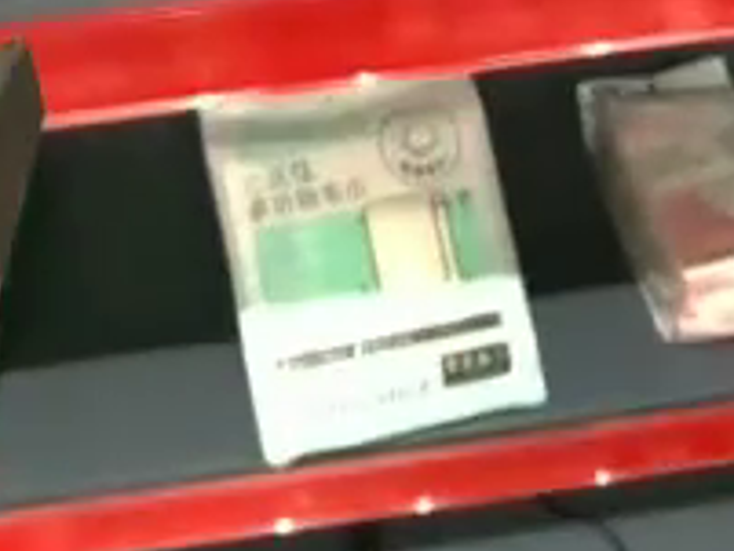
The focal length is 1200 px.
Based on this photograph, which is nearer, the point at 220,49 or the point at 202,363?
the point at 220,49

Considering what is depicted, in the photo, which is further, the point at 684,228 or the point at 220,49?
the point at 684,228

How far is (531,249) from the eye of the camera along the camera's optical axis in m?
0.825

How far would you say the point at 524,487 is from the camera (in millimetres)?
762

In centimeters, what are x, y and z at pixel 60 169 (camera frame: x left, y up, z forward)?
(21.7, 7.7, 86.8)

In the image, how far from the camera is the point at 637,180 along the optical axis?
0.799 m

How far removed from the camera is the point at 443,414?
73.3cm

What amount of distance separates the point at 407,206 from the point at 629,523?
50.2 cm

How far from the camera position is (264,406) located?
72.4cm

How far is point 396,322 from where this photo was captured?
0.733 m

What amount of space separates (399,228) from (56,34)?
13.94 inches

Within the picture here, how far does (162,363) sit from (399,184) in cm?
19.4

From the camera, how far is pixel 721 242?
0.772 m

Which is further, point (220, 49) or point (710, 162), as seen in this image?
point (710, 162)

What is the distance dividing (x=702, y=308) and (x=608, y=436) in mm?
101

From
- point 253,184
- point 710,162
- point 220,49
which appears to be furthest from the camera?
point 710,162

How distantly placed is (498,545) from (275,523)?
39.3cm

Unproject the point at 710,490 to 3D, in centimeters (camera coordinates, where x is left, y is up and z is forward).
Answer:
(-31.9, -19.7, 111.8)

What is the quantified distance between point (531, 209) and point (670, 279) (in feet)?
0.390

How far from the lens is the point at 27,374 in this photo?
0.791 meters

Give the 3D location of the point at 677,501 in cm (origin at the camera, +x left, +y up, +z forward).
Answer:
(-28.7, -20.5, 111.3)

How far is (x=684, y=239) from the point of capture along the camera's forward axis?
77.6cm

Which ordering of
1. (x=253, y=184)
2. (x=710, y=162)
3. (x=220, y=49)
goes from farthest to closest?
1. (x=710, y=162)
2. (x=253, y=184)
3. (x=220, y=49)
